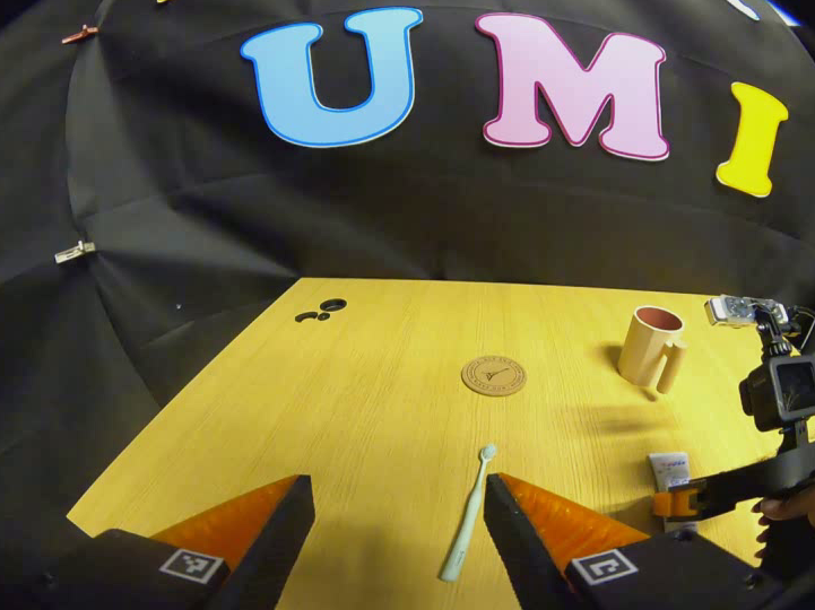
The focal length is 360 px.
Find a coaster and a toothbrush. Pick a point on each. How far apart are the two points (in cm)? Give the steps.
Coaster: pixel (493, 375), depth ≈ 47.9 cm
Toothbrush: pixel (469, 516), depth ≈ 28.1 cm
Offset in the image plane ≈ 13.4 cm
Depth offset = 47.9 - 28.1 = 19.8 cm
Distance = √(offset in the image plane² + depth offset²) = √(13.4² + 19.8²) = 23.9 cm
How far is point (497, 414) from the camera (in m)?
0.411
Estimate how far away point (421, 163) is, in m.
0.577
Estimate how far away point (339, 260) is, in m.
0.755
